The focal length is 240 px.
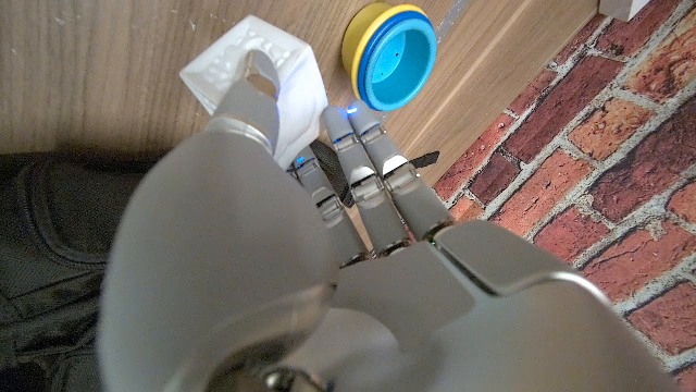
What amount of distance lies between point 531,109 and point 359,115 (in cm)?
46.6

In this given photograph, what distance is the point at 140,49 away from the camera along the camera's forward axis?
18.1 cm

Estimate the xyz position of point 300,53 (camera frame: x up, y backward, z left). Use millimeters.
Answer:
(70, -124, 21)

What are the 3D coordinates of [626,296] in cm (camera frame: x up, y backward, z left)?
(-12.5, -35.0, -41.2)

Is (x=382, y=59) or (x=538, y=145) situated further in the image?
(x=538, y=145)

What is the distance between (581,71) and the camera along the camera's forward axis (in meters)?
0.406

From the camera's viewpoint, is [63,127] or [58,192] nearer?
[58,192]

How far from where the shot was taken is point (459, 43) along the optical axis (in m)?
0.314

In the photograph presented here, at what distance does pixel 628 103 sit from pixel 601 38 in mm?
110

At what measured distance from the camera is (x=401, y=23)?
20.3 centimetres

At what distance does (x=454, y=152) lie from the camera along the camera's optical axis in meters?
0.496

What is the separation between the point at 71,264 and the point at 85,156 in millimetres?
110

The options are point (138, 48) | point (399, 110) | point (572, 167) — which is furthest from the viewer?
point (572, 167)

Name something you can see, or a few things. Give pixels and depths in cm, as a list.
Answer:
- package [223,68]: 12.7 cm

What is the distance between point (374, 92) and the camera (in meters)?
0.255

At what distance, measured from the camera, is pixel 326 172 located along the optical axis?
0.298 metres

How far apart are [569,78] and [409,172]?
49.9cm

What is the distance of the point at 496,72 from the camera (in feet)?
1.266
